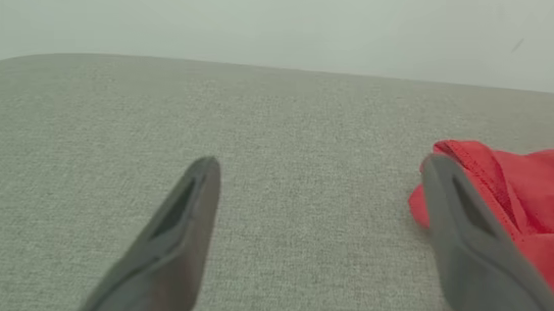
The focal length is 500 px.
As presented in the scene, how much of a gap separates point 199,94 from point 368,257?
213 millimetres

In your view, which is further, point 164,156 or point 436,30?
point 436,30

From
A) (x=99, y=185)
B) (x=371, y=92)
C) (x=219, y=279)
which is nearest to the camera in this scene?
(x=219, y=279)

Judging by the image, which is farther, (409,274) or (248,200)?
(248,200)

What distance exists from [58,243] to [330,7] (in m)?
0.446

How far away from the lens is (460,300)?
0.083m

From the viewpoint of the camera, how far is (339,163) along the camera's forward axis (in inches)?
12.38

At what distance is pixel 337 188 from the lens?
0.292 m

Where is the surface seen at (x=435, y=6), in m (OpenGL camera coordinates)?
(0.193, 0.182, -0.586)

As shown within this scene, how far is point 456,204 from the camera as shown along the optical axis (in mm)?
89

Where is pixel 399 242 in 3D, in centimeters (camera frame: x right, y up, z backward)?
(6.5, -4.6, -25.6)

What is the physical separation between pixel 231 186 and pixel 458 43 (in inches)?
17.11

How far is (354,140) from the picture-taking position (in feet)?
1.115

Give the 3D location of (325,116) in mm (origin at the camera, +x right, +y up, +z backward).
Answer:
(37, 30, -370)

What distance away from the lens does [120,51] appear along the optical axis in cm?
64.5

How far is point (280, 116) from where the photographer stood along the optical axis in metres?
0.367

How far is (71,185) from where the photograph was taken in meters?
0.292

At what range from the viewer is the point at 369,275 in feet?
0.780

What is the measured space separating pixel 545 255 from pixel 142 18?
546mm

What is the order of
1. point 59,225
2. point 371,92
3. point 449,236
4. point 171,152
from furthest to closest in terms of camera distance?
point 371,92 → point 171,152 → point 59,225 → point 449,236

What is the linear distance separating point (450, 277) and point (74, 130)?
0.315 m

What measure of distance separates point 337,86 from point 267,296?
0.244 m

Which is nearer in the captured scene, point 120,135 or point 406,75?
point 120,135
